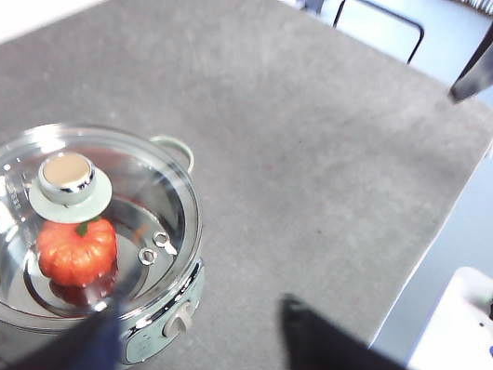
With x increasing rightward, is the step dx from the image centre to the round knob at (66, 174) positive?
A. no
B. yes
A
In a selfie-style mirrored version of this photo, is the round knob on the left side?
A. no
B. yes
A
